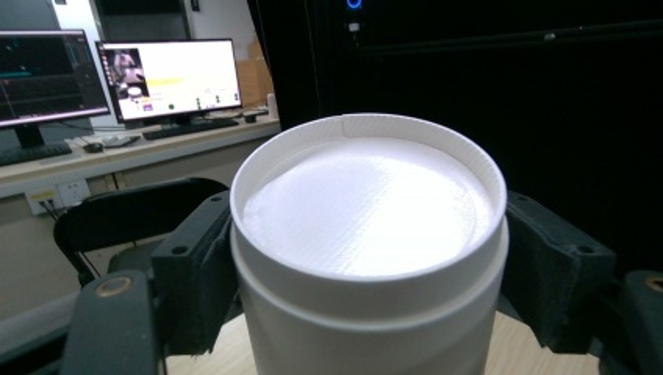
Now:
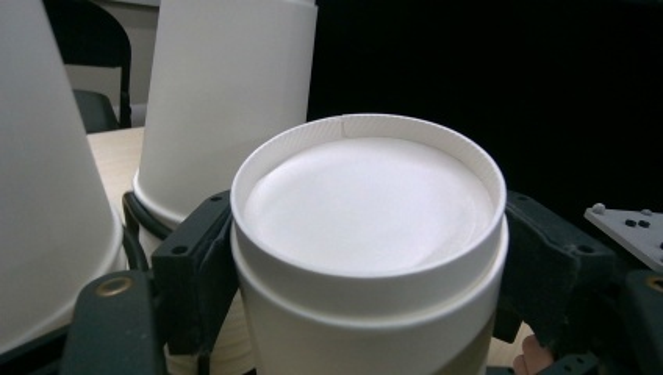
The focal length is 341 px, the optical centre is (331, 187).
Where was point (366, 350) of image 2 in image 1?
moved
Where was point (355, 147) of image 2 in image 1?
moved
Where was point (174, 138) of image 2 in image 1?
out of view
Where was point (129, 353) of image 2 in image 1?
on the gripper
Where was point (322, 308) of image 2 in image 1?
moved
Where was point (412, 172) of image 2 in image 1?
moved
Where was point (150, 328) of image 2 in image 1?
on the gripper
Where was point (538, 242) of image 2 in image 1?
on the gripper
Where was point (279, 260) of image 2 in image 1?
moved
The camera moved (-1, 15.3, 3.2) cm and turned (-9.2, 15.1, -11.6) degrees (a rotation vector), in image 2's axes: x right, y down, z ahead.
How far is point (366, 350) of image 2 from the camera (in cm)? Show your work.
Match in image 1: it moved, so can't triangulate
Depth by eye ~ 6.3 cm
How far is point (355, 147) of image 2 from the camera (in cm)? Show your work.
Match in image 1: it moved, so can't triangulate
Depth by eye ~ 10.1 cm
